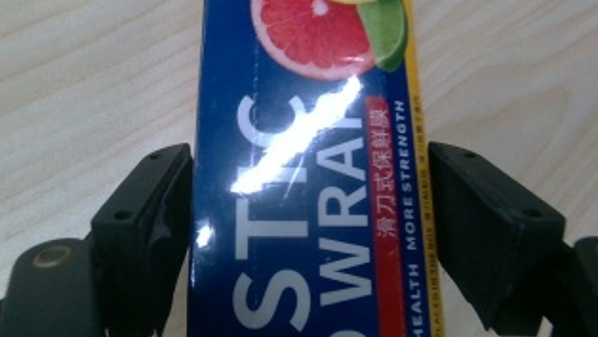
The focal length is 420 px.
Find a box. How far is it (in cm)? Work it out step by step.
Location: (315, 297)
Opposite edges: (197, 146), (425, 146)
Size in pixels = 425 - 197 = 228 px
True size ≈ 4.4 cm
Distance = focal length · true size / size in pixels = 420 · 4.4 / 228 = 8.1 cm
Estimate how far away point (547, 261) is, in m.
0.07
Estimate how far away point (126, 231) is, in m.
0.06
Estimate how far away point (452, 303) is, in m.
0.14
